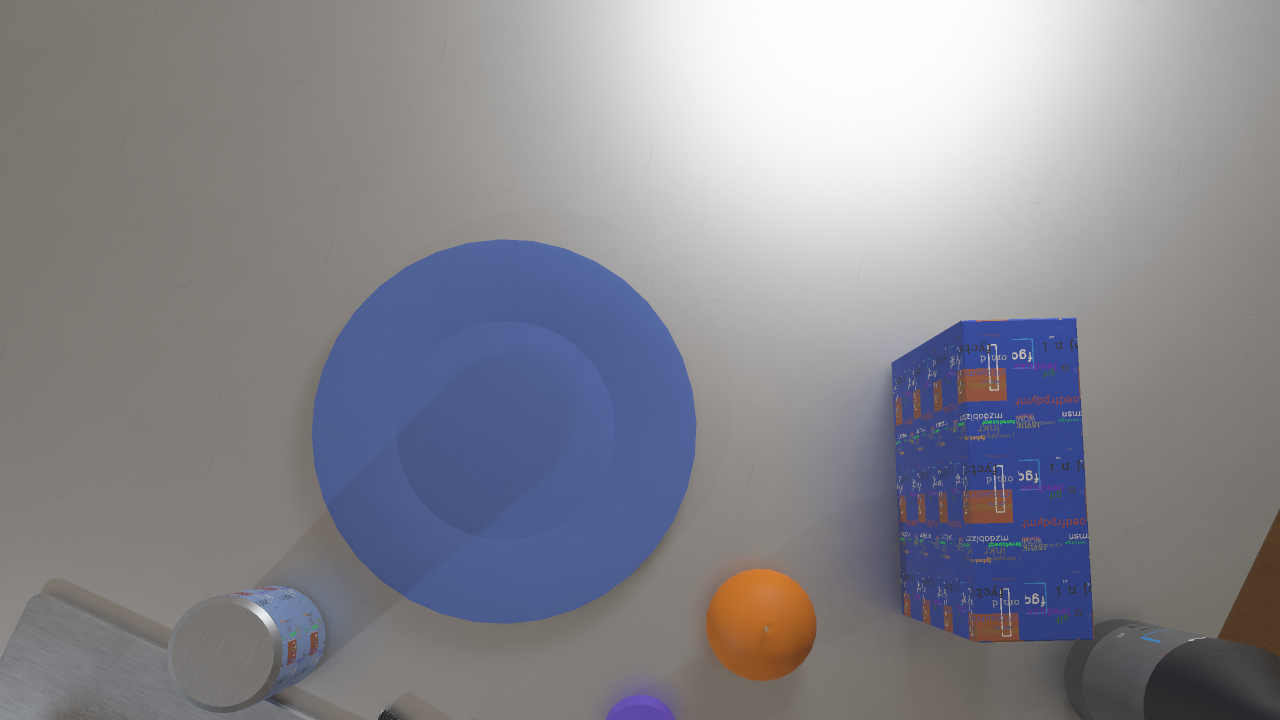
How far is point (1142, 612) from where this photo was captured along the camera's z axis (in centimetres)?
95.1

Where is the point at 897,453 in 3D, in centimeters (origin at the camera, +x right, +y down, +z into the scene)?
(16.8, 6.1, 95.3)

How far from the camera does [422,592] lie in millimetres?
938

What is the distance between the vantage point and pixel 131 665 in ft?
3.070

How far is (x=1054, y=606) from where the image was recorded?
29.18 inches

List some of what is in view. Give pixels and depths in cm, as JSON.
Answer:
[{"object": "box", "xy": [994, 482], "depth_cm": 74.8}]

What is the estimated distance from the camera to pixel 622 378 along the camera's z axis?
0.959m

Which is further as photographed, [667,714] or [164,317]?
[164,317]

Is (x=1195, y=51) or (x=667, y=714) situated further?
(x=1195, y=51)

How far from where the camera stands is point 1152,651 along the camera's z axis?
82.1 centimetres

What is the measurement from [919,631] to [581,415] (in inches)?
10.27

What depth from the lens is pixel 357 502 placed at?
946mm

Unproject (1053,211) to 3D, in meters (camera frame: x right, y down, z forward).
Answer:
(0.277, -0.099, 0.979)

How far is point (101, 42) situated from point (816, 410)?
21.35 inches

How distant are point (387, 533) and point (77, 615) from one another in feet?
0.672

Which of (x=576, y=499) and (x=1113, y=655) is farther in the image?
(x=576, y=499)

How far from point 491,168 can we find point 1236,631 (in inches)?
48.01

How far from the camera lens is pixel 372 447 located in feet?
3.128
